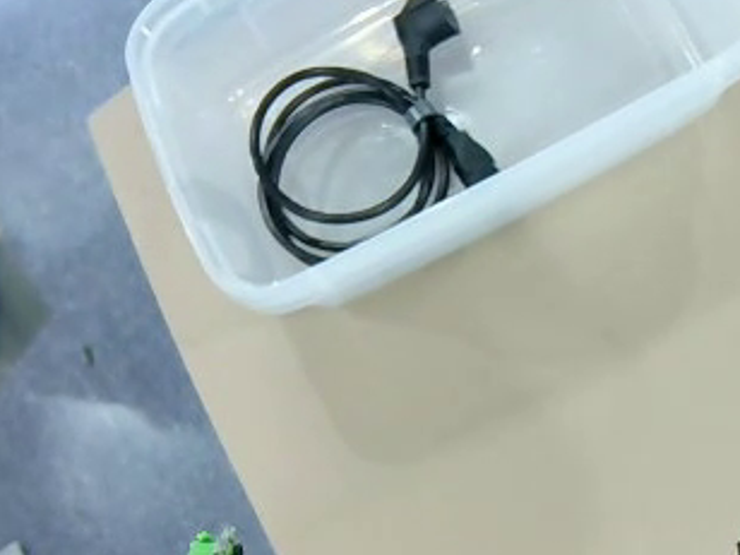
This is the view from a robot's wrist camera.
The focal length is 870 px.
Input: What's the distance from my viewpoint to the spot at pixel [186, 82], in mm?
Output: 527 mm.
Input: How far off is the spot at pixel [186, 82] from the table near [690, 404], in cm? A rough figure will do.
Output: 36 cm.
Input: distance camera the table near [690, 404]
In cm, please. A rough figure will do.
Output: 48 cm.
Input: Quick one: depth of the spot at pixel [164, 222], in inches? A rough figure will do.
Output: 24 in.
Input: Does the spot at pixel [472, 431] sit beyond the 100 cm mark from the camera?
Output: No.
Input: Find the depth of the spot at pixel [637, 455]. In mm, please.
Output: 481 mm.
